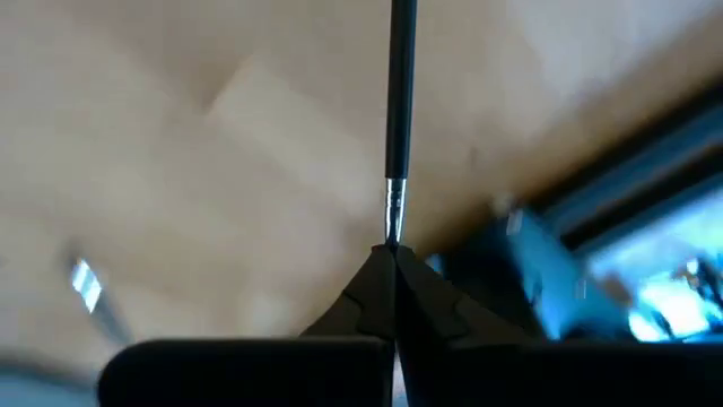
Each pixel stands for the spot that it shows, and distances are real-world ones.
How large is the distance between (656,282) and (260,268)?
32.4 cm

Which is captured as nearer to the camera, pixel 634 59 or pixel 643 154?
pixel 634 59

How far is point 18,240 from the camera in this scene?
23.8cm

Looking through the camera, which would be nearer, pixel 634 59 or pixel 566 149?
pixel 634 59

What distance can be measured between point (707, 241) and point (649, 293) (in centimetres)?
6.8

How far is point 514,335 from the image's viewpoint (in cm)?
5.9

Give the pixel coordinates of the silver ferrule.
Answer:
(393, 221)

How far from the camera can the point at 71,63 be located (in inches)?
6.74

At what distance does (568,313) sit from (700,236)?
10.7cm

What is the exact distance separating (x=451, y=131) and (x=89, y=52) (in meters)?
0.185

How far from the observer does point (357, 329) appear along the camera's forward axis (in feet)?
0.200

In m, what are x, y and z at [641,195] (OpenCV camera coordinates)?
(0.180, -0.004, 0.233)

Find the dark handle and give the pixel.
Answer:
(398, 68)

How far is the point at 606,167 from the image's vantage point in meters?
0.228

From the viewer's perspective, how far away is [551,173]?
0.778 ft

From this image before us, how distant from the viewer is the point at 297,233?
0.832 ft

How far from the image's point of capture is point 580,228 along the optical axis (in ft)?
0.811

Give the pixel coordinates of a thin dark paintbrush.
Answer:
(398,102)

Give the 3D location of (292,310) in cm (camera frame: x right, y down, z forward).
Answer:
(-5.7, 9.2, 31.0)

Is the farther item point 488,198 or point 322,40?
point 488,198
